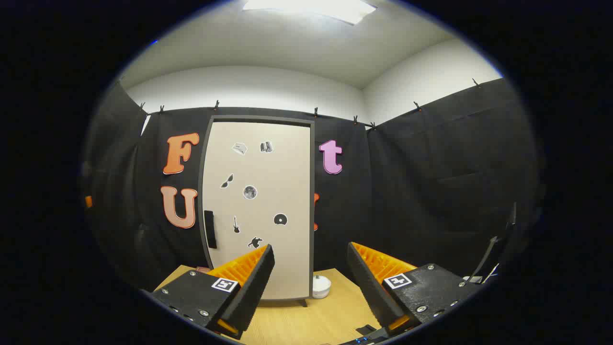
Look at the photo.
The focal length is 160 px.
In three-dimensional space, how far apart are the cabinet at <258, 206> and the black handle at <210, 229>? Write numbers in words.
nineteen centimetres

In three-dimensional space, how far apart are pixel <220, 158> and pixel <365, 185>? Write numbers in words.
one hundred fourteen centimetres

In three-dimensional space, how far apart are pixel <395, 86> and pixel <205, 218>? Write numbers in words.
two hundred sixteen centimetres

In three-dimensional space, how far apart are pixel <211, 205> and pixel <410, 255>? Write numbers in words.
one hundred twenty-two centimetres

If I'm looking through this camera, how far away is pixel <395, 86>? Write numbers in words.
one hundred thirty-two centimetres

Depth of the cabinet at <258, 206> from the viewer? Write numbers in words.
forty-seven centimetres

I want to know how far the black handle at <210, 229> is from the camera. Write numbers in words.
thirty-eight centimetres

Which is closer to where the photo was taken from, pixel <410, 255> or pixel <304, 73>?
pixel <410, 255>

